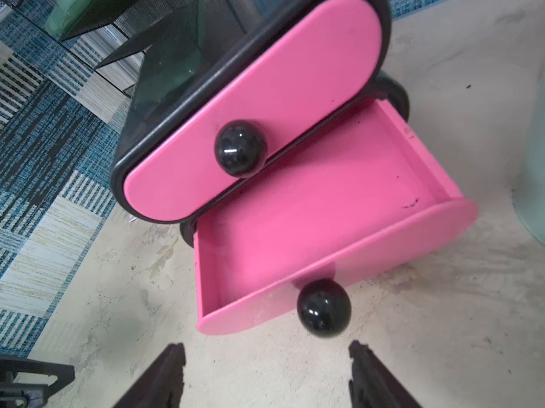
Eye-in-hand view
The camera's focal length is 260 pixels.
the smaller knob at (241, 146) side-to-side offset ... Left by 1.5 cm
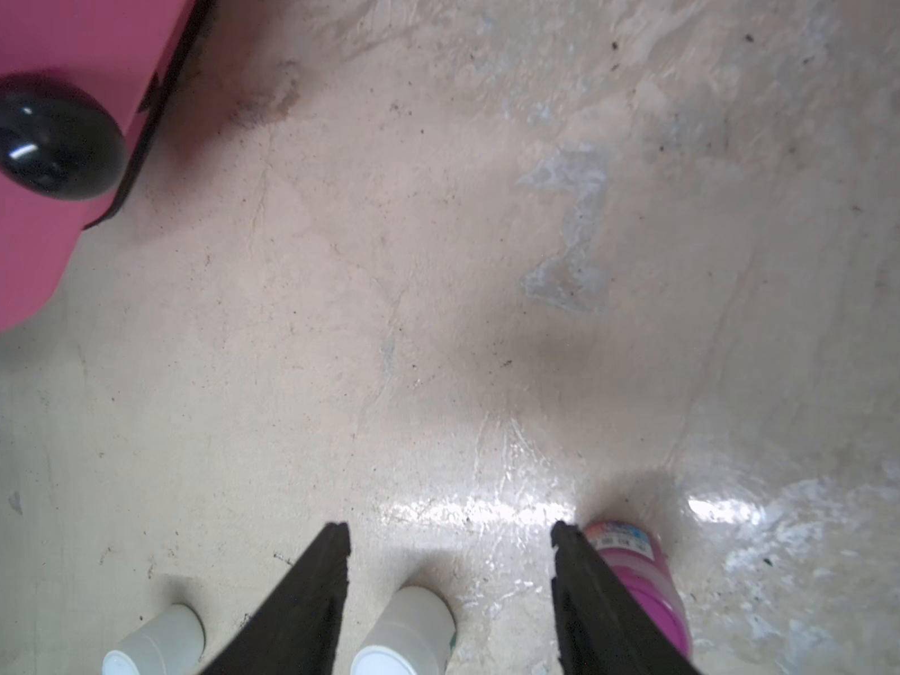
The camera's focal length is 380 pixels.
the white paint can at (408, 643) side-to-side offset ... Left by 1.6 cm
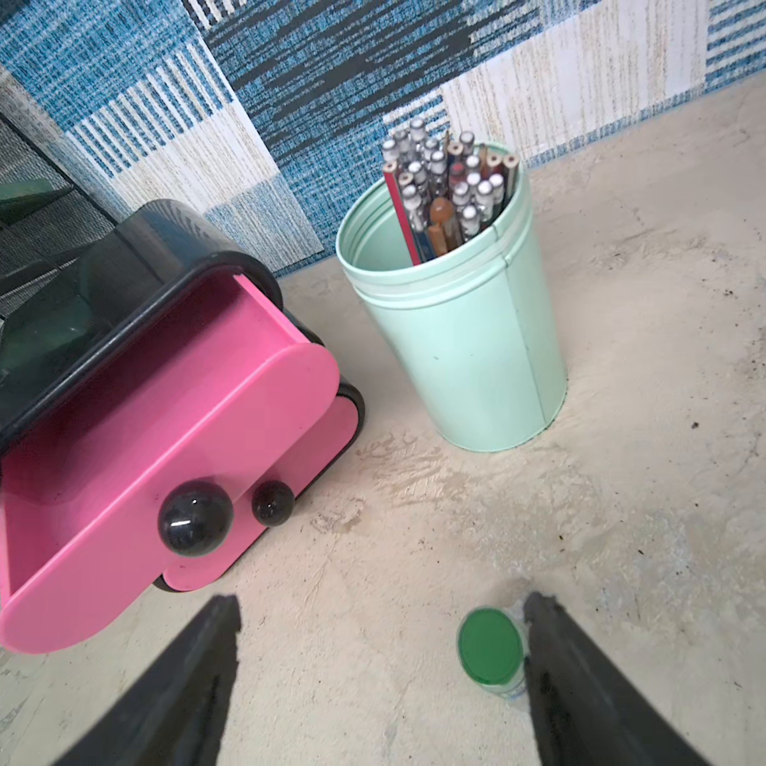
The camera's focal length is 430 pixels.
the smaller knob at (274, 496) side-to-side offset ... Left by 7.9 cm
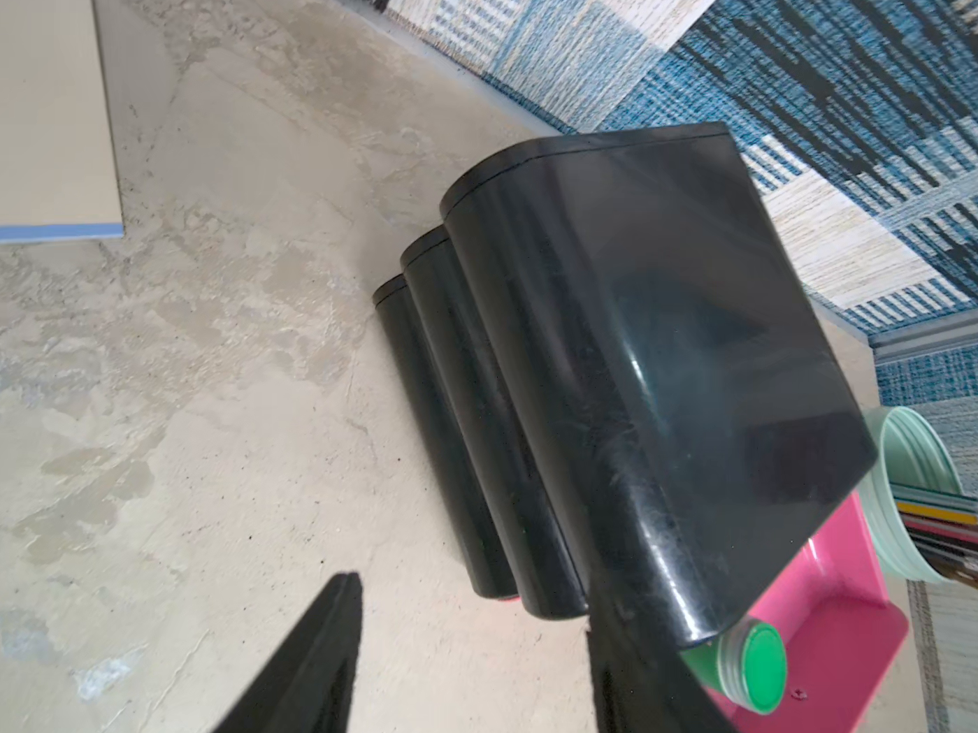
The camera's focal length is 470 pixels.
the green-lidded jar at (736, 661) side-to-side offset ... Right by 11.0 cm
